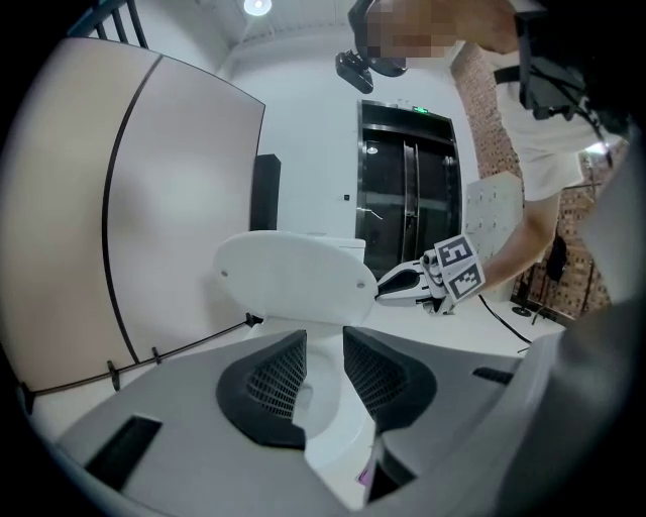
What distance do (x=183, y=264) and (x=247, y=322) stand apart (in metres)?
0.67

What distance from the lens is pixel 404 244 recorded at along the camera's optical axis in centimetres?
241.8

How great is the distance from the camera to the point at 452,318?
120.8 centimetres

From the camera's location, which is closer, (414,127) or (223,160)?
(223,160)

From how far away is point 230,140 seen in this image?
2.554ft

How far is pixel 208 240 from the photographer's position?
792 millimetres

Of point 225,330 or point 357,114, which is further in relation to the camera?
point 357,114

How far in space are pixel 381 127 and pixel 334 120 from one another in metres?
0.80

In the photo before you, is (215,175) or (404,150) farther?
(404,150)

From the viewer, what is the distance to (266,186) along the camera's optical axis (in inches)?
38.91

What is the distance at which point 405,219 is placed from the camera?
7.723ft

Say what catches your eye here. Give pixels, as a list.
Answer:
- lid (294, 279)

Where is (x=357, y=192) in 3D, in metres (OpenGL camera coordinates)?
(0.522, 0.968, -2.266)

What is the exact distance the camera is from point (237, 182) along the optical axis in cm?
89.7

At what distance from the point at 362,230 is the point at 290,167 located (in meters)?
1.59

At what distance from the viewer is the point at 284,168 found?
2297 mm

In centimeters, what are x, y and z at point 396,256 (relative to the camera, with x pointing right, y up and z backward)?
(122.8, -5.2, -247.1)

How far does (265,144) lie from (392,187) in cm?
231.3
